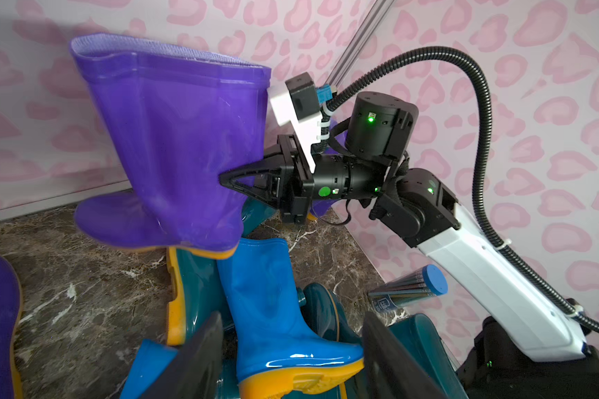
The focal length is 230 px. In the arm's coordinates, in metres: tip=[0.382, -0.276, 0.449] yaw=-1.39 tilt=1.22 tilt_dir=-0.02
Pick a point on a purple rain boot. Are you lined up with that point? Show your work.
Purple rain boot: at (180, 101)
Where the gripper would land if it went straight down: (167, 380)
Gap right in the picture ≈ -0.087 m (measured parallel to the ground, though from here the point appears right of the landing spot)
Gap up in the picture ≈ 0.177 m
Picture right, in the arm's axes = (cos(yaw), sin(yaw)) = (cos(-1.39), sin(-1.39)) = (0.180, -0.984)
Picture up, in the arm's axes = (-sin(yaw), cos(yaw)) = (0.984, 0.180)
Move = gap right · picture right + gap up · picture up = -0.087 · (0.180, -0.984) + 0.177 · (0.984, 0.180) = (0.159, 0.117) m
Target = tip + move = (0.382, -0.276) + (0.159, 0.117) = (0.541, -0.159) m
Length of the move = √(0.159² + 0.117²) = 0.197 m
Lined up (within 0.02 m)? 0.197 ≥ 0.02, so no
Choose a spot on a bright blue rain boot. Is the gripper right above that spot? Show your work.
Bright blue rain boot: at (286, 359)
Where the gripper would land if it went straight down: (167, 380)
Gap right in the picture ≈ 0.142 m
Gap up in the picture ≈ 0.021 m
Picture right, in the arm's axes = (cos(yaw), sin(yaw)) = (cos(-1.39), sin(-1.39)) = (0.180, -0.984)
Picture up, in the arm's axes = (-sin(yaw), cos(yaw)) = (0.984, 0.180)
Move = gap right · picture right + gap up · picture up = 0.142 · (0.180, -0.984) + 0.021 · (0.984, 0.180) = (0.046, -0.136) m
Target = tip + move = (0.382, -0.276) + (0.046, -0.136) = (0.428, -0.412) m
Length of the move = √(0.046² + (-0.136)²) = 0.144 m
Lined up (within 0.02 m)? 0.144 ≥ 0.02, so no
